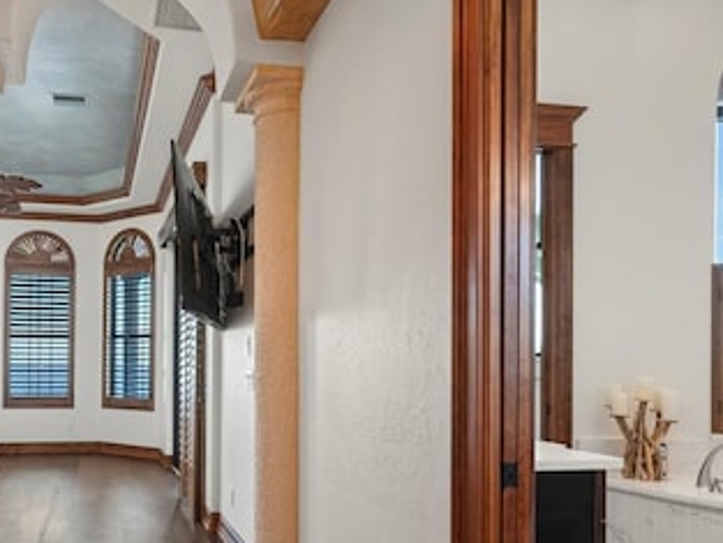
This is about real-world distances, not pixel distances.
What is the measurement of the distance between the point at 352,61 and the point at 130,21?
2223mm

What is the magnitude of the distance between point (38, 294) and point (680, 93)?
23.7 feet

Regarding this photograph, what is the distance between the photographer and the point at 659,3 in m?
4.86

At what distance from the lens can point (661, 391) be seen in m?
4.33

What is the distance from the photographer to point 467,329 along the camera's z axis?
1.63 m

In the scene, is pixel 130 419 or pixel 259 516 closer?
pixel 259 516

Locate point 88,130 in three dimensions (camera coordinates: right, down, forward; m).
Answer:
(-2.80, -1.45, 5.99)

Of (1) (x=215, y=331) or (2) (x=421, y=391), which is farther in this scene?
(1) (x=215, y=331)

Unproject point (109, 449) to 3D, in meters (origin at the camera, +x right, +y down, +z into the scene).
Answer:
(-3.39, 2.40, 7.48)

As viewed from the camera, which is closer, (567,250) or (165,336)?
(567,250)

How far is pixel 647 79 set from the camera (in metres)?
4.81

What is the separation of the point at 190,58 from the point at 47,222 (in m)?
4.80

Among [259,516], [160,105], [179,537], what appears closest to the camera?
[259,516]

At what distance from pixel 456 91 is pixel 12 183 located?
5.16 m

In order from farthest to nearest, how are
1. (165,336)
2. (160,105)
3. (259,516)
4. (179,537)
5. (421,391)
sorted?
1. (165,336)
2. (160,105)
3. (179,537)
4. (259,516)
5. (421,391)

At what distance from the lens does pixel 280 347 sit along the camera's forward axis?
2.80 meters

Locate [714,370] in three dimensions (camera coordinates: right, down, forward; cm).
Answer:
(223, 71, 467)

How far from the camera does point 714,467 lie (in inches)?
179

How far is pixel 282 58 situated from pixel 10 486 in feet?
16.2

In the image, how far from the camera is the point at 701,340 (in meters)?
4.66

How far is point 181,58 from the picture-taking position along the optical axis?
14.2ft

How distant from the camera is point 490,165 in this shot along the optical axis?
165cm

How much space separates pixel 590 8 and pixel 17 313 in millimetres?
7090
